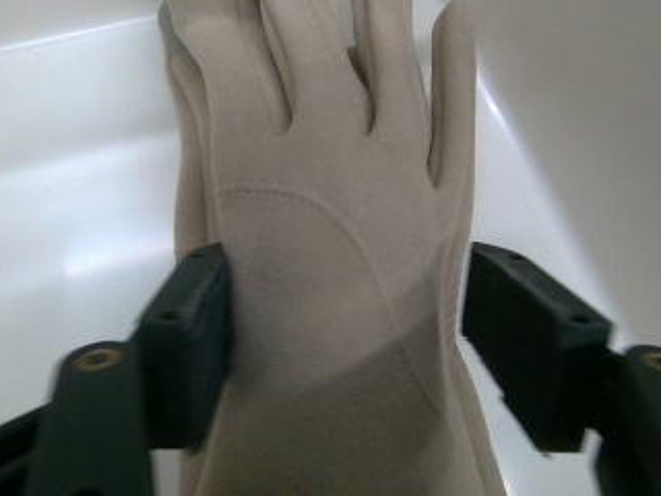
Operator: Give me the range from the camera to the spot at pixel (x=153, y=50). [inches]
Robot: ~6.4 in
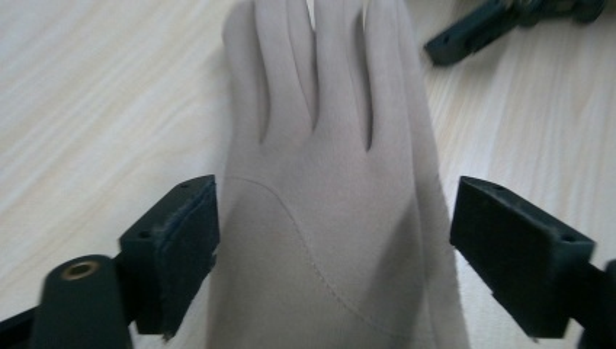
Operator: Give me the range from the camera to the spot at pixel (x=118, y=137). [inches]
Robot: ~6.0 in
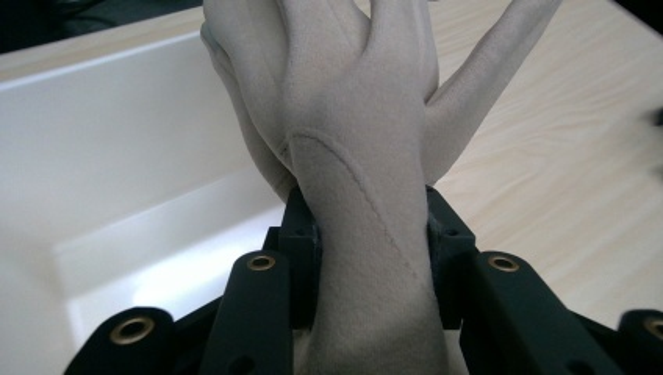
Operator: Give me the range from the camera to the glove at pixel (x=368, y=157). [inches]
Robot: ~3.3 in
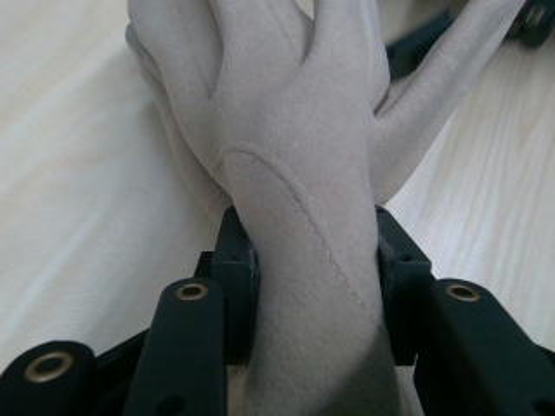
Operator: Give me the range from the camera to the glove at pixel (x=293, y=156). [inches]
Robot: ~3.4 in
